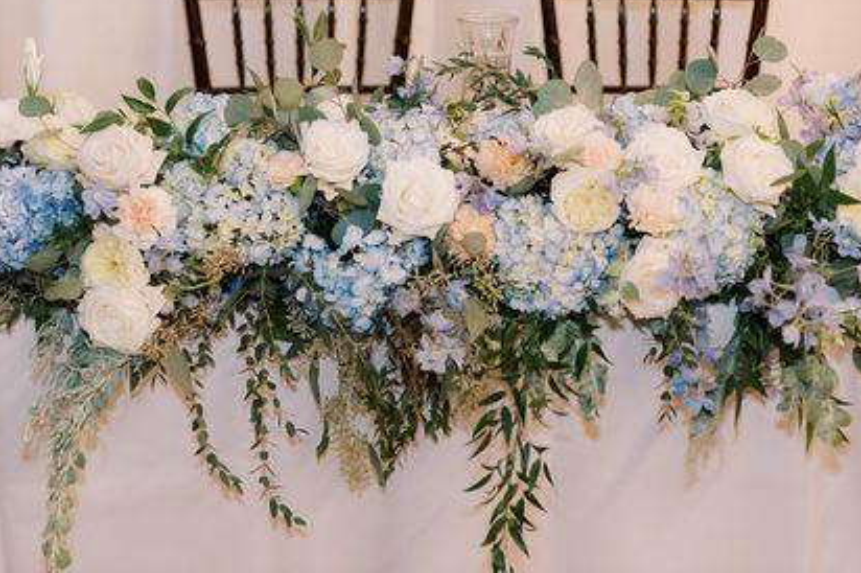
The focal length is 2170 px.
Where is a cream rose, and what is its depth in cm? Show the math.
Position in the image: (122, 316)
Endpoints: (80, 321), (159, 312)
Span in the image = sqrt((159 - 80)**2 + (321 - 312)**2) = 80 px
Physical span ~ 8.1 cm
Depth = focal length * physical span / span in the image = 2170 * 8.1 / 80 = 219.7 cm
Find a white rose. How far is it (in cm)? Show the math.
Position in the image: (120, 157)
Endpoints: (78, 155), (161, 162)
Span in the image = sqrt((161 - 78)**2 + (162 - 155)**2) = 83 px
Physical span ~ 8.8 cm
Depth = focal length * physical span / span in the image = 2170 * 8.8 / 83 = 230.1 cm
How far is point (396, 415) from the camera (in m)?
2.326
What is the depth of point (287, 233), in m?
2.267
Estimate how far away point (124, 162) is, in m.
2.267
